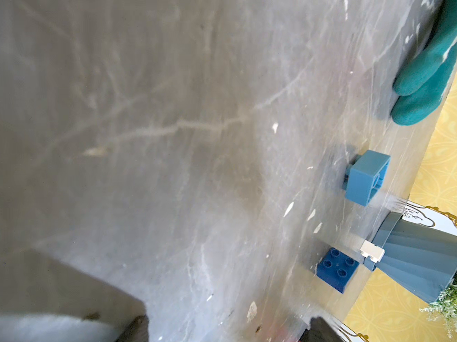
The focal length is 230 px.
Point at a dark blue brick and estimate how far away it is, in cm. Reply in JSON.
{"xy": [336, 267], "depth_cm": 25.2}
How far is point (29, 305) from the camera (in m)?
0.063
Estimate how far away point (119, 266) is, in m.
0.079
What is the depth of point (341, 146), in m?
0.173
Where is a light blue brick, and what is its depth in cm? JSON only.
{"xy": [366, 177], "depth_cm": 18.7}
